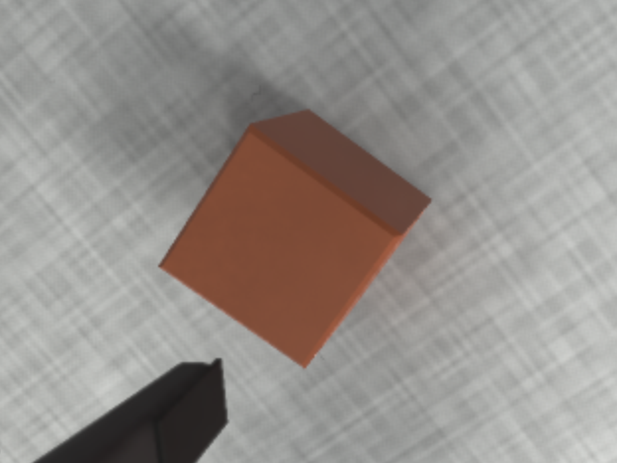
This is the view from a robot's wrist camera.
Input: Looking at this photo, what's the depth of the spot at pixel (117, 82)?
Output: Approximately 0.262 m.
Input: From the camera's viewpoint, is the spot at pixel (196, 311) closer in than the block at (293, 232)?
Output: No
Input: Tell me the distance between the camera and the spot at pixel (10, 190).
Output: That's 0.284 m.
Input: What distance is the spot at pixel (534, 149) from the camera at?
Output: The depth is 0.222 m.
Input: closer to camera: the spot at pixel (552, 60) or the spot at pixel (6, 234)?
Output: I'd say the spot at pixel (552, 60).
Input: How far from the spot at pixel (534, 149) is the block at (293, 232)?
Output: roughly 0.080 m
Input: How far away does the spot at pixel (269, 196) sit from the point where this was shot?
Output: Maybe 0.202 m.
